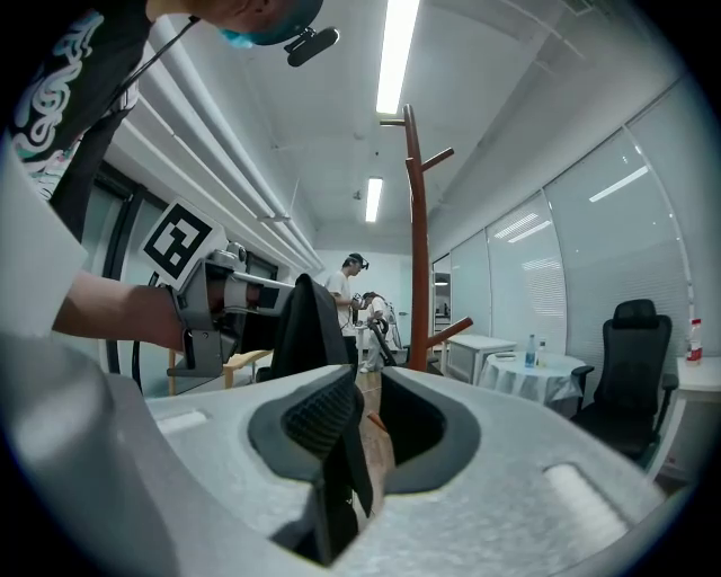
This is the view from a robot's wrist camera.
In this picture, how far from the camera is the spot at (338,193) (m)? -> 3.173
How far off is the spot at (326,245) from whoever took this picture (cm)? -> 432.7
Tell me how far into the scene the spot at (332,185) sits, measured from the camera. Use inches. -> 115.7
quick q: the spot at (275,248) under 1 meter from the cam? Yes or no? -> No.
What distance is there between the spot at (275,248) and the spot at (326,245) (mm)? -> 1915
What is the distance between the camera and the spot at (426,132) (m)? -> 1.794
